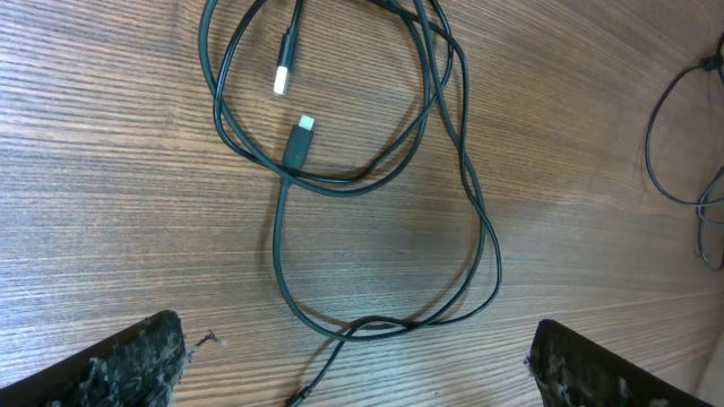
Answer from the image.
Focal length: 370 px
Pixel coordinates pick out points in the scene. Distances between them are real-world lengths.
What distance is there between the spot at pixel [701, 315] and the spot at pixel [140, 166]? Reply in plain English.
The spot at pixel [140, 166] lies at a distance from the spot at pixel [701, 315] of about 82.7 cm.
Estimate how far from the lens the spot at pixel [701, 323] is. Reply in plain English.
As far as I can tell, the spot at pixel [701, 323] is 61.8 cm from the camera.
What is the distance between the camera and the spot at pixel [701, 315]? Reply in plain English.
The image puts the spot at pixel [701, 315] at a depth of 60.8 cm.
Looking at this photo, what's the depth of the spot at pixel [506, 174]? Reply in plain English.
The image puts the spot at pixel [506, 174] at a depth of 29.7 cm.
